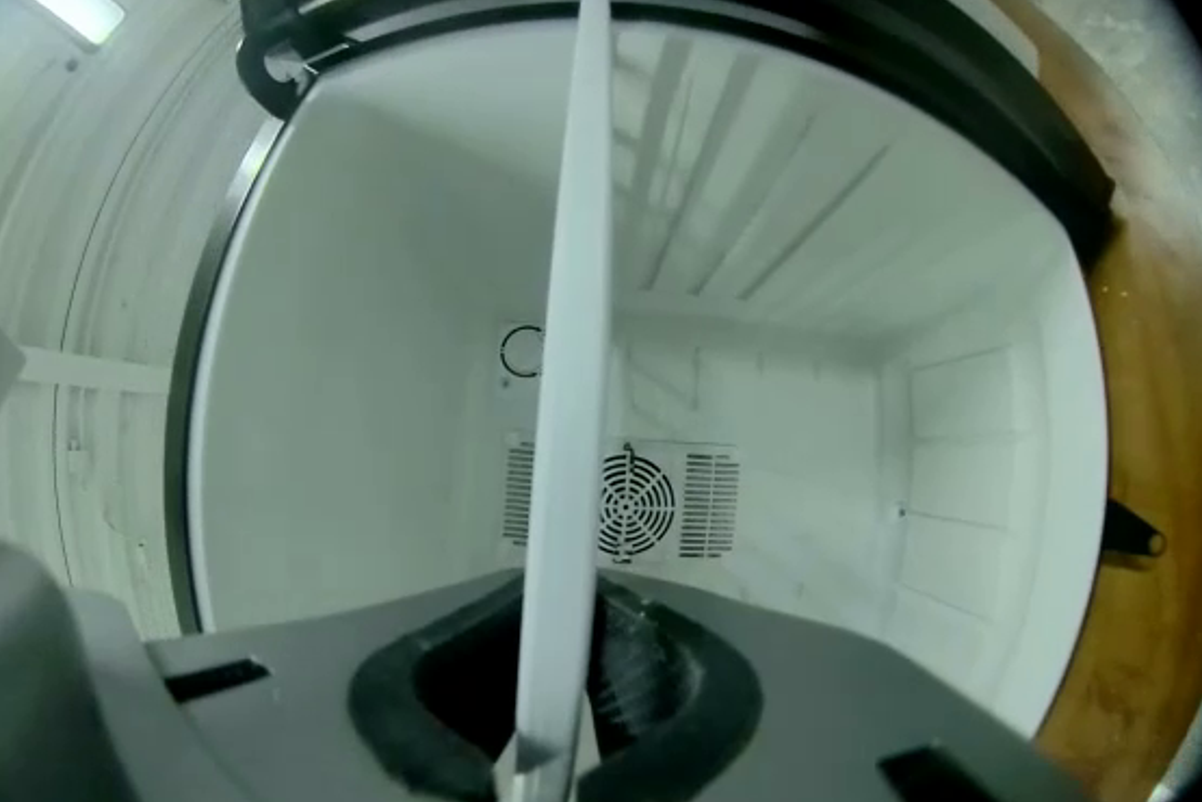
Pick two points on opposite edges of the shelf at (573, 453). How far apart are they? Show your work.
Real size ≈ 1.4 cm
Endpoints: (536, 450), (601, 456)
Size in pixels = √((601 − 536)² + (456 − 450)²) = 65 px
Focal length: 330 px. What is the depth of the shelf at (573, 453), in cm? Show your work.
Distance from the camera = focal length × real size ÷ size in pixels = 330 × 1.4 ÷ 65 = 7.1 cm
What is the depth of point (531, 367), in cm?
28.0
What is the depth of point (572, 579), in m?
0.066
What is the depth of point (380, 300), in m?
0.153
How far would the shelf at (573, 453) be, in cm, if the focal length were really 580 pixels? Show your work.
Distance from the camera = focal length × real size ÷ size in pixels = 580 × 1.4 ÷ 65 = 12.5 cm
